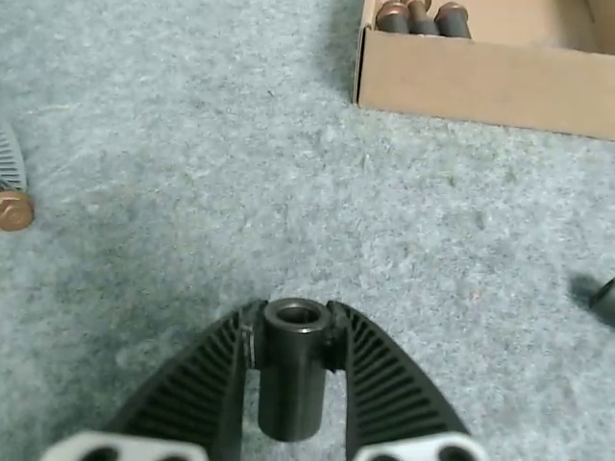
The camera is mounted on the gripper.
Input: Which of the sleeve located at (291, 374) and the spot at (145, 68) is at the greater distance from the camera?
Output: The spot at (145, 68)
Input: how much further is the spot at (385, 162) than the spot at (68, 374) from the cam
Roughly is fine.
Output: 2 in
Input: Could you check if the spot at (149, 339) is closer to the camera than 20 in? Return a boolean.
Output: True
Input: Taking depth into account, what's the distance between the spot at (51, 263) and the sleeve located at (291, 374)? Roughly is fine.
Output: 6 in
